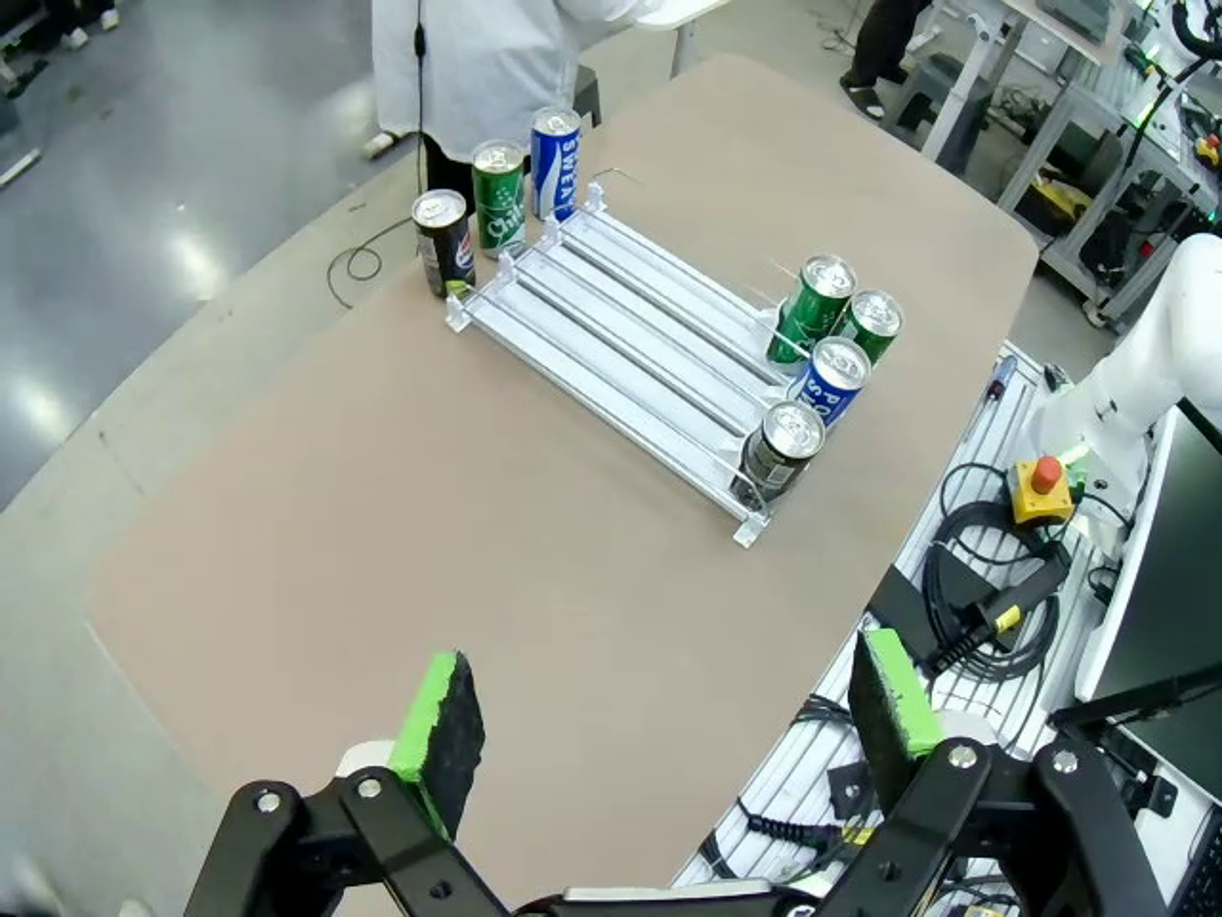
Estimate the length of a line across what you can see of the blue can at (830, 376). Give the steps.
Actual span ≈ 4.5 cm
Endpoints: (810, 360), (854, 394)
Span in the image = √((854 − 810)² + (394 − 360)²) = 56 px
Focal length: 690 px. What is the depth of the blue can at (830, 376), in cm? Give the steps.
Distance from the camera = focal length × actual span / span in the image = 690 × 4.5 / 56 = 55.4 cm
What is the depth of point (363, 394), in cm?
65.1
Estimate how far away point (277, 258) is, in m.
1.83
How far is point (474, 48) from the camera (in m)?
0.82
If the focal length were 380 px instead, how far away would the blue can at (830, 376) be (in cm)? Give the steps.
Distance from the camera = focal length × actual span / span in the image = 380 × 4.5 / 56 = 30.5 cm
